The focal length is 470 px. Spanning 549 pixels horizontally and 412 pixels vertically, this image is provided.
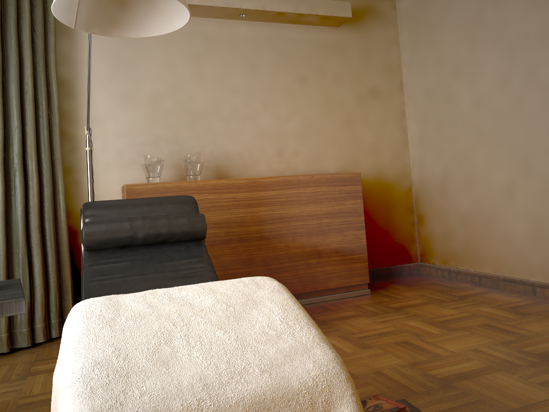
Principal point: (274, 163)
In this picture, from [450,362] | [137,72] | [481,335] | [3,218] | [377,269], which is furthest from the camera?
[377,269]

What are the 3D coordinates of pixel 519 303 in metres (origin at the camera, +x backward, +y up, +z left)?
(-2.91, -0.86, -1.50)

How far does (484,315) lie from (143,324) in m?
2.23

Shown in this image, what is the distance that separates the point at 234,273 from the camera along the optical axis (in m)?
3.10

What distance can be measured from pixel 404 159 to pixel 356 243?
1.12m

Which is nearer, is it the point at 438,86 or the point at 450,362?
the point at 450,362

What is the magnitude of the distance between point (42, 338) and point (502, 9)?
141 inches

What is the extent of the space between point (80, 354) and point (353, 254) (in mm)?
2593

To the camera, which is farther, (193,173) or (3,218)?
(193,173)

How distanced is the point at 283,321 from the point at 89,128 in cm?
185

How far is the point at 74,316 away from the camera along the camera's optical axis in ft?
3.95

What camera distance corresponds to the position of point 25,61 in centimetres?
285

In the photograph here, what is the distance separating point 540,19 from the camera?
9.72ft

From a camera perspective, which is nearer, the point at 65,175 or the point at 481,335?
the point at 481,335

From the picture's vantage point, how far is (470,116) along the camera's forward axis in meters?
3.54

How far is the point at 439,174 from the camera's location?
12.7 feet

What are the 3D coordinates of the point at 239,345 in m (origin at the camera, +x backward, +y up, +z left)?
(-1.11, -0.43, 0.08)

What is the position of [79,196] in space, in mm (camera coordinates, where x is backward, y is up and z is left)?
(-3221, -226, 1325)

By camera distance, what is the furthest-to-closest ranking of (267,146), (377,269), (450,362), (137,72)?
(377,269) > (267,146) > (137,72) > (450,362)

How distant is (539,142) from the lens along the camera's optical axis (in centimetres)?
301

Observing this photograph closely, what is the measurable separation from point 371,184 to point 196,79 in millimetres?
1701

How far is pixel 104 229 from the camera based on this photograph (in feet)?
7.01

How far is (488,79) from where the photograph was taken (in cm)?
336
